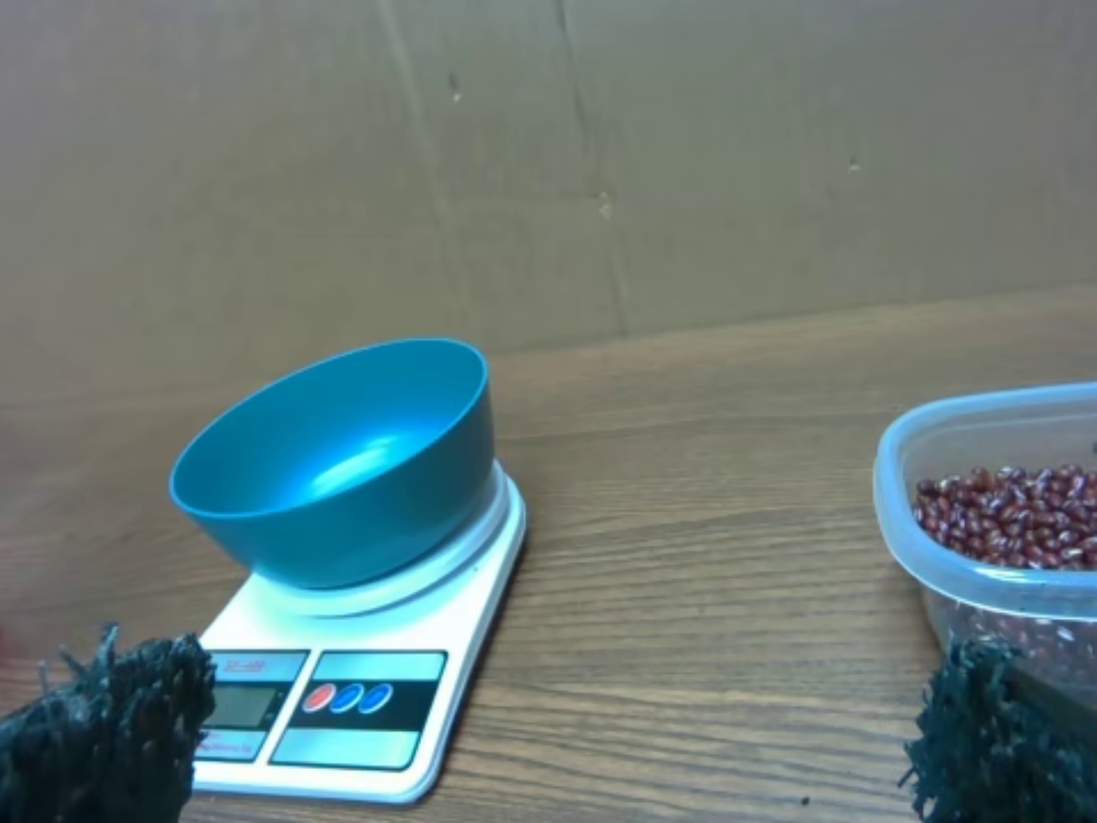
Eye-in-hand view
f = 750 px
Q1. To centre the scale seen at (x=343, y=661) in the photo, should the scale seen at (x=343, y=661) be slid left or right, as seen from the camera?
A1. right

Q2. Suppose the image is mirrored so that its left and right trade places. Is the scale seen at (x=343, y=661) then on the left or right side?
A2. right

